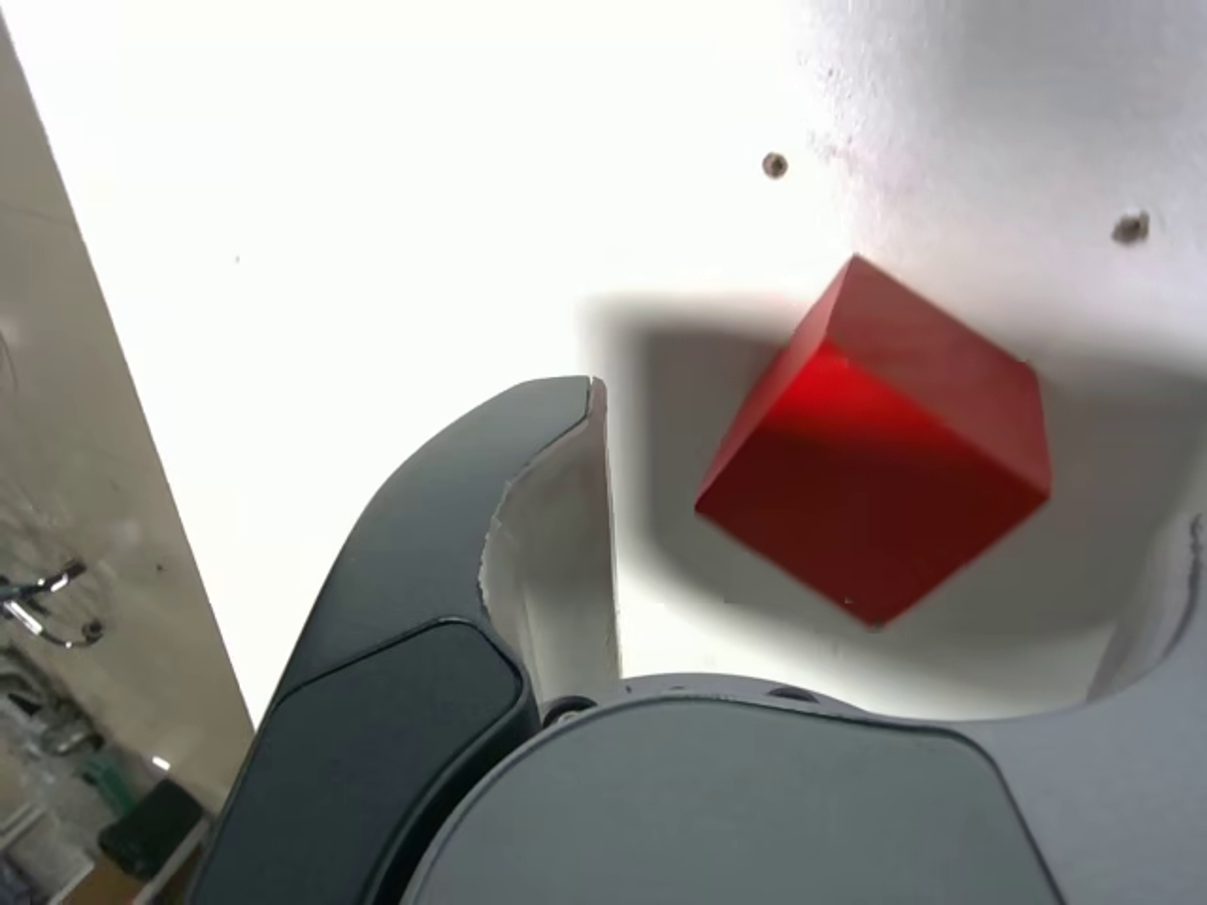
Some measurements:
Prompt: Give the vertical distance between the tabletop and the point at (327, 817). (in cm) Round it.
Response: 12cm

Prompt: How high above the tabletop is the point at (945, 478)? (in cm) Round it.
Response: 4cm

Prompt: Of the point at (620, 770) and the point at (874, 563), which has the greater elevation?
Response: The point at (620, 770)

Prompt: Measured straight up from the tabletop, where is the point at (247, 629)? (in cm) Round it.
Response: 0cm

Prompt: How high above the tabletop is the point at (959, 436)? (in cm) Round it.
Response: 4cm

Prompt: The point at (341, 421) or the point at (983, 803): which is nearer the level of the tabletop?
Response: The point at (341, 421)

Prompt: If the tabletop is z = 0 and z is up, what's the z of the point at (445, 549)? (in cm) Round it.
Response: 10cm

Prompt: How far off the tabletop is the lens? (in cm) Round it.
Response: 15cm

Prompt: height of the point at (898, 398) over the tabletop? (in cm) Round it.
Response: 4cm

